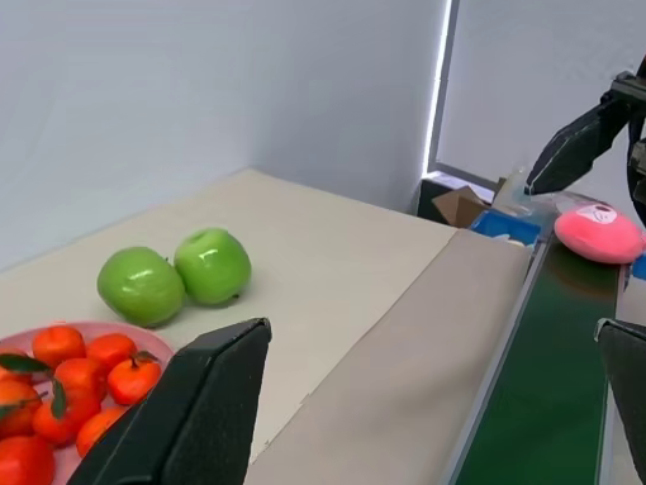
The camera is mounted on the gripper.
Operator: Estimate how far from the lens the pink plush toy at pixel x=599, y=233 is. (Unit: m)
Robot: 0.599 m.
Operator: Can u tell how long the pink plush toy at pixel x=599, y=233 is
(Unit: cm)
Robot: Best guess, 10.3 cm.
